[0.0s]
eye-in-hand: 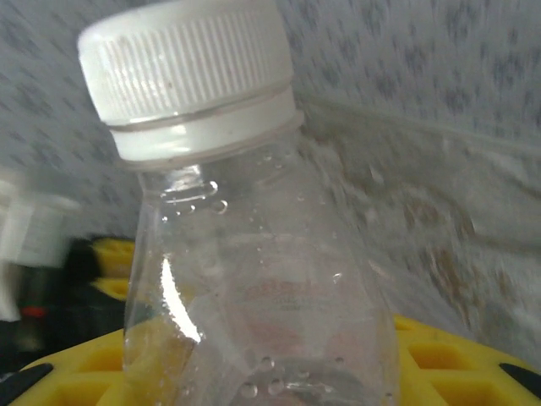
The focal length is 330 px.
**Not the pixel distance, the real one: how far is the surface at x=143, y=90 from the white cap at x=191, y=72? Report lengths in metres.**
0.011 metres

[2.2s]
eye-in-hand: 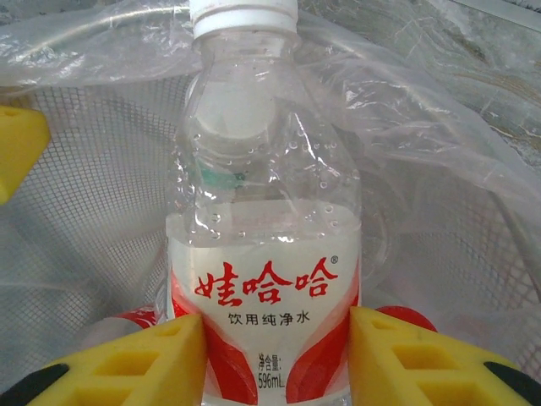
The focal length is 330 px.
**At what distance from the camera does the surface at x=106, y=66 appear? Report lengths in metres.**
0.130 metres

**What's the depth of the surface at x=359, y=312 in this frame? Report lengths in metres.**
0.088 metres

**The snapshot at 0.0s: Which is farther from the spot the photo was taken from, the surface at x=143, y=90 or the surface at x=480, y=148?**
the surface at x=480, y=148

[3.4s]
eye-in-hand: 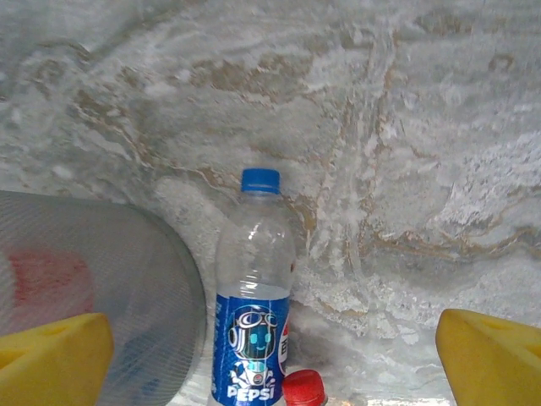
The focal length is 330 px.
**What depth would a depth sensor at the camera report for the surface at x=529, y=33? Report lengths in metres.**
0.226 metres

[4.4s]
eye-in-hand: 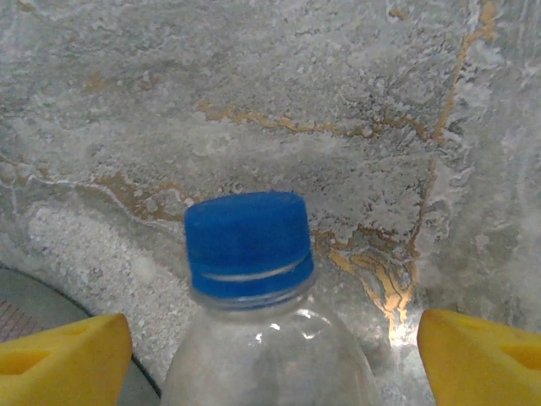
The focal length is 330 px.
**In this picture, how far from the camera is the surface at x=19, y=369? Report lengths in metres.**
0.072 metres

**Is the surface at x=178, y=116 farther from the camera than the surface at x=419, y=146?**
yes

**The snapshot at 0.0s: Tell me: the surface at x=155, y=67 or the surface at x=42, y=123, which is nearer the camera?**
the surface at x=155, y=67

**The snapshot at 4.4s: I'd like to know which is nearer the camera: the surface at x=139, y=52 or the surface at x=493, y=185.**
the surface at x=493, y=185

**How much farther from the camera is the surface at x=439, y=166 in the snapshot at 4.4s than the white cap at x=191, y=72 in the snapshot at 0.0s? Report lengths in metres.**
0.022 metres

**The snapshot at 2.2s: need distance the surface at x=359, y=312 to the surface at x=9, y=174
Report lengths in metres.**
0.144 metres

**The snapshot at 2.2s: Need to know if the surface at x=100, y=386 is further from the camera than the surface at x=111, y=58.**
no

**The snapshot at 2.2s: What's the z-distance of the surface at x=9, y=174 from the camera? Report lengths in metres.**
0.133 metres

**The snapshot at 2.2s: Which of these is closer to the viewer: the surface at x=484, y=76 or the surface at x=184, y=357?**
the surface at x=184, y=357

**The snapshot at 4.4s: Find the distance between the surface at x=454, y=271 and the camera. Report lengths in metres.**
0.096 metres

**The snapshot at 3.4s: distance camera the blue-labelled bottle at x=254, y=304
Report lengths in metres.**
0.233 metres

